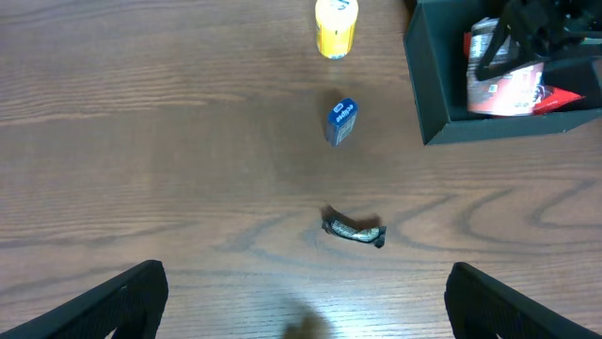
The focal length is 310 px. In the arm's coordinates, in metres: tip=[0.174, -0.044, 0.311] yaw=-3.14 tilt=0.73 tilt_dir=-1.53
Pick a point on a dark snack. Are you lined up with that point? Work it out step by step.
Dark snack: pixel (364, 231)
Going straight down, the gripper lands at: (309, 261)
Offset right in the picture ≈ 0.069 m
Offset up in the picture ≈ 0.037 m
Picture right, in the arm's axes = (cos(yaw), sin(yaw)) = (cos(-3.14), sin(-3.14)) = (-1.000, -0.002)
Picture up, in the arm's axes = (-sin(yaw), cos(yaw)) = (0.002, -1.000)
Move = offset right × picture right + offset up × picture up = 0.069 × (-1.000, -0.002) + 0.037 × (0.002, -1.000) = (-0.069, -0.037) m
New position = tip + move = (0.174, -0.044) + (-0.069, -0.037) = (0.105, -0.081) m
Distance to move = √((-0.069)² + (-0.037)²) = 0.078 m
Lined up (within 0.02 m)? 0.078 ≥ 0.02, so no
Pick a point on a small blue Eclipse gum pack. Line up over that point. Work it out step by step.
Small blue Eclipse gum pack: pixel (341, 117)
Going straight down, the gripper lands at: (309, 261)
Offset right in the picture ≈ 0.040 m
Offset up in the picture ≈ 0.169 m
Picture right, in the arm's axes = (cos(yaw), sin(yaw)) = (cos(-3.14), sin(-3.14)) = (-1.000, -0.002)
Picture up, in the arm's axes = (-sin(yaw), cos(yaw)) = (0.002, -1.000)
Move = offset right × picture right + offset up × picture up = 0.040 × (-1.000, -0.002) + 0.169 × (0.002, -1.000) = (-0.040, -0.169) m
New position = tip + move = (0.174, -0.044) + (-0.040, -0.169) = (0.134, -0.213) m
Distance to move = √((-0.040)² + (-0.169)²) = 0.174 m
Lined up before moving (within 0.02 m)? 0.174 ≥ 0.02, so no
